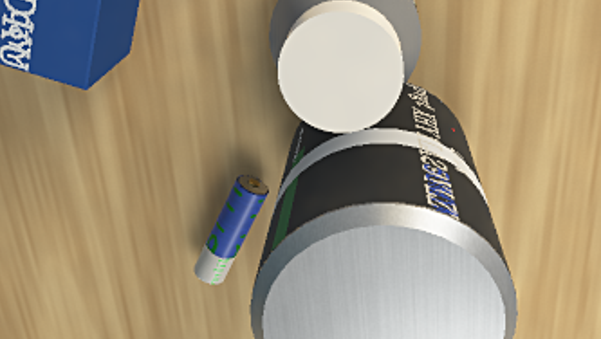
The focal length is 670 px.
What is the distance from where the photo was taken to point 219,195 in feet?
0.97

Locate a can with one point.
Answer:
(383, 267)

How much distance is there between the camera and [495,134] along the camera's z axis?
27.1 centimetres

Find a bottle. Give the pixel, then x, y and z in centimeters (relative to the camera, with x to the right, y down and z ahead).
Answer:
[345, 33], at (1.1, -3.1, 15.6)

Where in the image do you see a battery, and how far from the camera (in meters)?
(230,229), 0.285 meters

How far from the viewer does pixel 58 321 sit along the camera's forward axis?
33.3cm

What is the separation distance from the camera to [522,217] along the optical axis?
286 millimetres

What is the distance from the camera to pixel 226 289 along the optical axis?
31.6 cm

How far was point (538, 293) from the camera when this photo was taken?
0.30m
